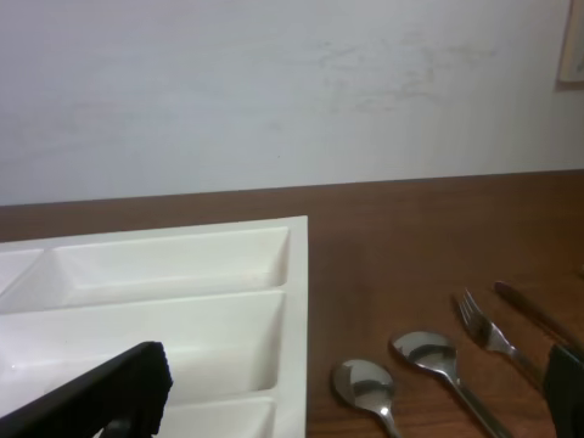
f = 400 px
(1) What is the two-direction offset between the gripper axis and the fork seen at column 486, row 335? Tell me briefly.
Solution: Shift 11 cm to the right and 15 cm down.
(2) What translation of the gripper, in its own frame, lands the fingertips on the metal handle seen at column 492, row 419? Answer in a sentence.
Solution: It's 9 cm to the right, 16 cm down and 11 cm forward in the gripper's frame.
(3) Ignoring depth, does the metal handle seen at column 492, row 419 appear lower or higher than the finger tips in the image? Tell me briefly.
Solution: In the image, the metal handle seen at column 492, row 419 appears lower than the finger tips.
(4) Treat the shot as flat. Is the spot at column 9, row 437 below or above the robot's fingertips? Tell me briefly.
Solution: The spot at column 9, row 437 appears below the robot's fingertips in the shot.
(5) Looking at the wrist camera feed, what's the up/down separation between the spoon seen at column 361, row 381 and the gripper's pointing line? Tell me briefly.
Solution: Shift 16 cm down to line up.
